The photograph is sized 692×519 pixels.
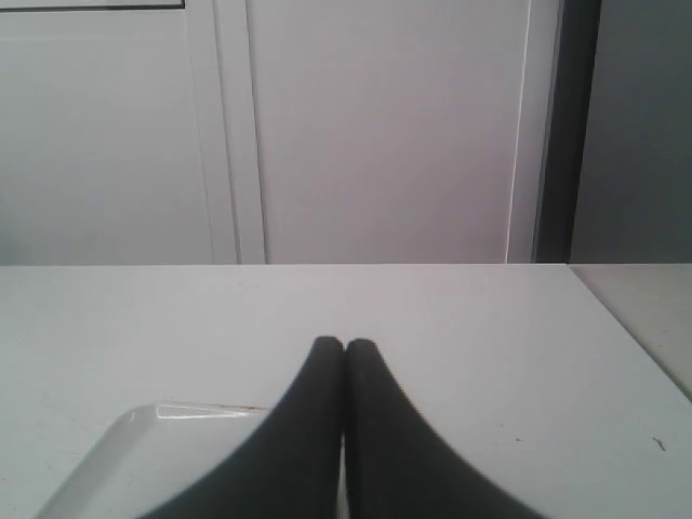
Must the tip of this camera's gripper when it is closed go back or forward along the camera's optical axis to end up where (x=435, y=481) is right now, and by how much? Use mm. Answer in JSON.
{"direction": "back", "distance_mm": 53}

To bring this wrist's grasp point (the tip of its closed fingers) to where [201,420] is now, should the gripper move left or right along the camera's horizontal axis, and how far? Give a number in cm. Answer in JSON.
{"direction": "left", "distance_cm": 11.9}

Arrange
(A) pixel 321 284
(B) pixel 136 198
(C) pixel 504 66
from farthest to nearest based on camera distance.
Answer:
(B) pixel 136 198 → (C) pixel 504 66 → (A) pixel 321 284

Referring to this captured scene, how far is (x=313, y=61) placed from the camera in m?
1.040

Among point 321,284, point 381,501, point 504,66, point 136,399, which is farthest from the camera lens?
point 504,66

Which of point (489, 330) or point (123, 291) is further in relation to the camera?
point (123, 291)

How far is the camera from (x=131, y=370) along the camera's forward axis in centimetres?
52.6

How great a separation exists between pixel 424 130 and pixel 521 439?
29.22 inches

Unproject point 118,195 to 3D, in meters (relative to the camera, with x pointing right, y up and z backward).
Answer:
(-0.491, 0.089, -1.165)

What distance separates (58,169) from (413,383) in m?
0.990

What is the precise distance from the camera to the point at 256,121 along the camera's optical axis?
1090mm

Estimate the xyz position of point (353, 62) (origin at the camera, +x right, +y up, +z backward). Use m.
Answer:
(0.016, 0.336, -1.033)

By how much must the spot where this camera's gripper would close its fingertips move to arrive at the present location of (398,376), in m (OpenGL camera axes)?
(0.051, -0.099, -0.377)

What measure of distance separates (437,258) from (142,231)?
25.67 inches

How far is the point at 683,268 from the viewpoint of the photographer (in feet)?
2.340

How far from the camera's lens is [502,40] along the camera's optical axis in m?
0.995

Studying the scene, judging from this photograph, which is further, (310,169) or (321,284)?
(310,169)

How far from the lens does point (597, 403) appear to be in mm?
450

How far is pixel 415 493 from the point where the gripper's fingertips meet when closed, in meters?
0.057

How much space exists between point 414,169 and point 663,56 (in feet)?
1.491

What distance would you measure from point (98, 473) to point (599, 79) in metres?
0.940

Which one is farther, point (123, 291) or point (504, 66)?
point (504, 66)

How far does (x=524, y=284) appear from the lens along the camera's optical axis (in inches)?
26.80

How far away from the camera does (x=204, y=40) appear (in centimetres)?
104.9

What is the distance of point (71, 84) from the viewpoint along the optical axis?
43.08 inches

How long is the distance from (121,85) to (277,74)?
32.1 cm

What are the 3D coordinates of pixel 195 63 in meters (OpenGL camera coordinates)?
(-0.297, 0.343, -1.065)
